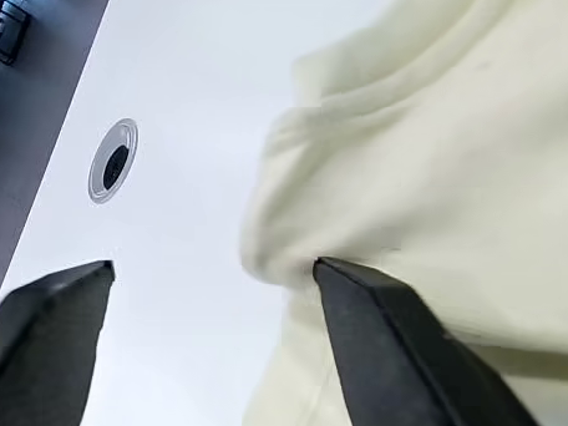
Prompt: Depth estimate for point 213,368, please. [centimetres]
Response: Approx. 15.1 centimetres.

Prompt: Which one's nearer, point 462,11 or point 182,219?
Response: Point 462,11.

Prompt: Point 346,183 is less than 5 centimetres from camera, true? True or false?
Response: False.

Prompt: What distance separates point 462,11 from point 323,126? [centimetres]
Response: Approx. 5.3 centimetres.

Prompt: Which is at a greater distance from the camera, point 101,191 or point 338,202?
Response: Point 101,191.

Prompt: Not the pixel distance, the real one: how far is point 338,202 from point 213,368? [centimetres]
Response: Approx. 9.1 centimetres.

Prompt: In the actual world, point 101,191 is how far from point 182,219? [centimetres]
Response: Approx. 11.5 centimetres.

